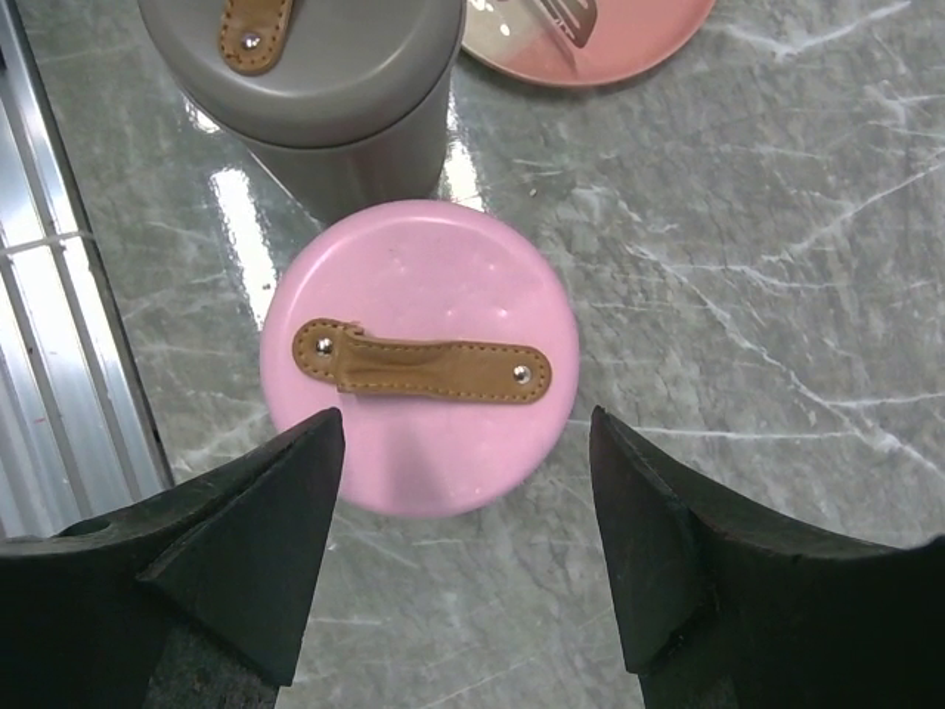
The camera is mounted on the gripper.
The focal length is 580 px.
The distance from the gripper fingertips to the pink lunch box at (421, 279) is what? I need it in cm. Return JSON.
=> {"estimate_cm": 5.9}
